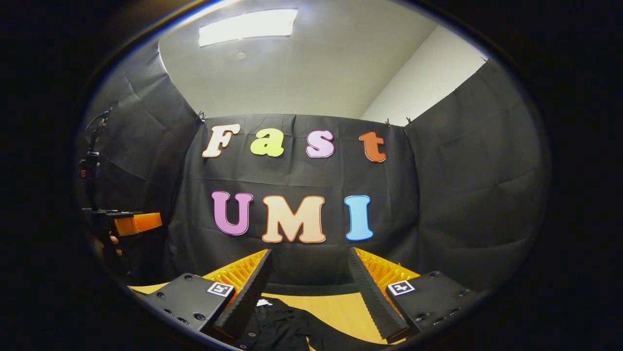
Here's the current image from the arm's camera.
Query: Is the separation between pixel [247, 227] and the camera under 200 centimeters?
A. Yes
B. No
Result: A
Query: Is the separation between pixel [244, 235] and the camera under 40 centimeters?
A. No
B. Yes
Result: A
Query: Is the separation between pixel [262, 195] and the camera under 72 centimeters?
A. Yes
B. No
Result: B
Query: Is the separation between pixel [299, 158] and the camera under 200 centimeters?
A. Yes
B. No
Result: A
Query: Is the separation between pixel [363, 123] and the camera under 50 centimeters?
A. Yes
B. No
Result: B
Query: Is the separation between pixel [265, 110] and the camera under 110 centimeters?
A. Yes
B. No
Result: B
